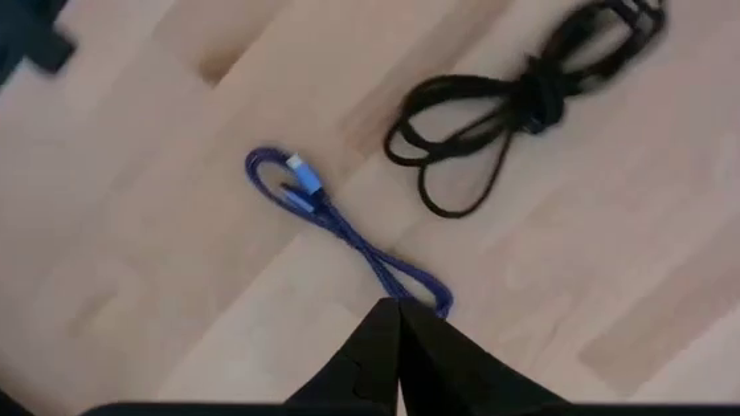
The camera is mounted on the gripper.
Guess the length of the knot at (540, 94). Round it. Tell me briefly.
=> The physical length of the knot at (540, 94) comes to roughly 4 cm.
